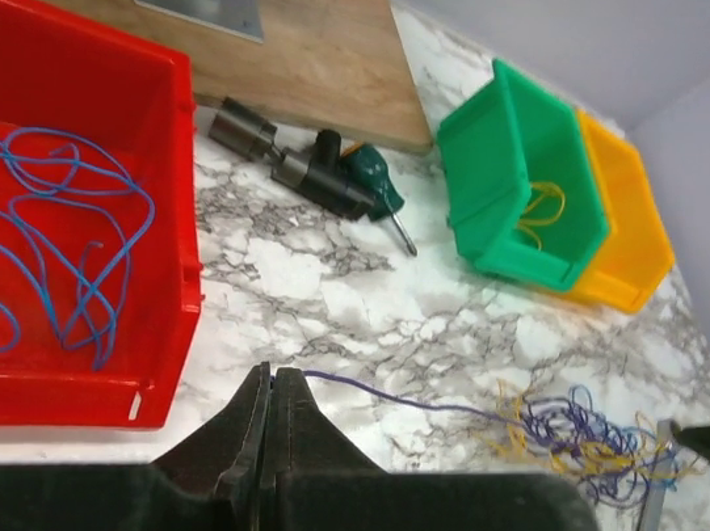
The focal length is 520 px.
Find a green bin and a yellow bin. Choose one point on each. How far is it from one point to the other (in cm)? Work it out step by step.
Green bin: at (513, 137), depth ≈ 41.0 cm
Yellow bin: at (633, 261), depth ≈ 53.3 cm
Offset in the image plane ≈ 19.7 cm
Depth offset = 53.3 - 41.0 = 12.3 cm
Straight-line distance = √(offset in the image plane² + depth offset²) = √(19.7² + 12.3²) = 23.2 cm
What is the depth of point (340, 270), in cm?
37.1
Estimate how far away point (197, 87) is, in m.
0.34
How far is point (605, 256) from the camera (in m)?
0.56
